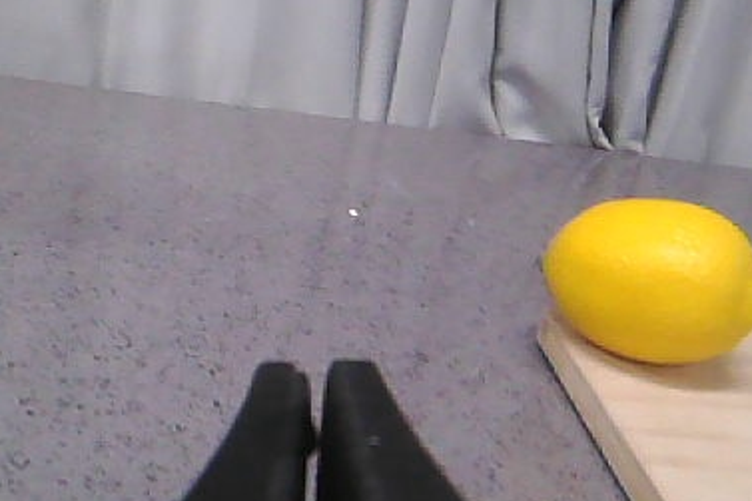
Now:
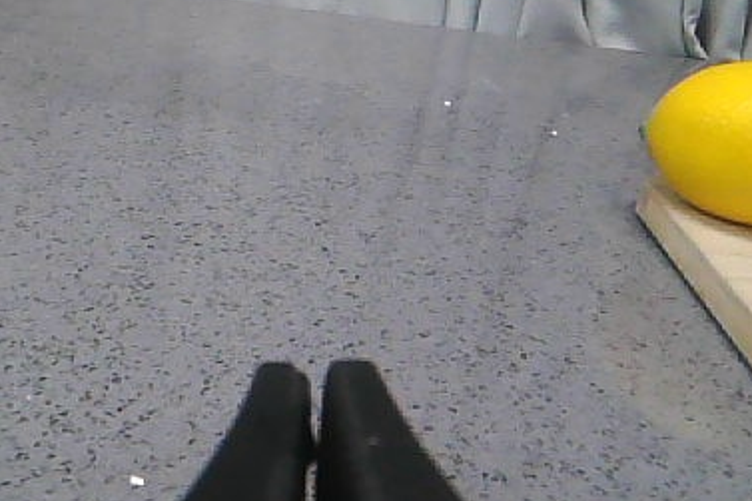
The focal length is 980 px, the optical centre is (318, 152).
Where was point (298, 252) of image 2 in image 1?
[188, 410]
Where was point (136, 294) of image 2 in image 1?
[9, 476]
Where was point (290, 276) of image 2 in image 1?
[177, 441]
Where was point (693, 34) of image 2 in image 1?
[597, 126]
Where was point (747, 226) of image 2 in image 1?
[642, 362]
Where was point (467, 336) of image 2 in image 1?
out of view
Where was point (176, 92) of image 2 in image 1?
[73, 212]
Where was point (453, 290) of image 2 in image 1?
hidden
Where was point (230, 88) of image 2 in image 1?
[131, 204]
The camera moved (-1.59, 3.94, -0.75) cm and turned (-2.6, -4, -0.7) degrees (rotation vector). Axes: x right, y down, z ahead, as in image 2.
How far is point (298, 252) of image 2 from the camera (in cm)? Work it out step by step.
Same point in image 1: (188, 410)
Lens distortion: small
With the camera's turn undone = (188, 410) rotated by (2.6, 4, 0.7) degrees = (255, 360)
Parallax in y = 360 - 252 = 108 px
Pixels from centre = 360 - 152 = 208 px
Depth = (focal length · move down - pixels from centre · move ahead) / parallax = (980 · 3.94 - 208 · (-0.75)) / 108 = (3861.2 - (-156)) / 108 = 4017.2 / 108 = 37.2 cm
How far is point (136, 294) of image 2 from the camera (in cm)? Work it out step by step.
Same point in image 1: (9, 476)
Lens distortion: small
With the camera's turn undone = (9, 476) rotated by (2.6, 4, 0.7) degrees = (83, 418)
Parallax in y = 418 - 294 = 124 px
Pixels from centre = 418 - 152 = 266 px
Depth = (focal length · move down - pixels from centre · move ahead) / parallax = (980 · 3.94 - 266 · (-0.75)) / 124 = (3861.2 - (-199.5)) / 124 = 4060.7 / 124 = 32.7 cm
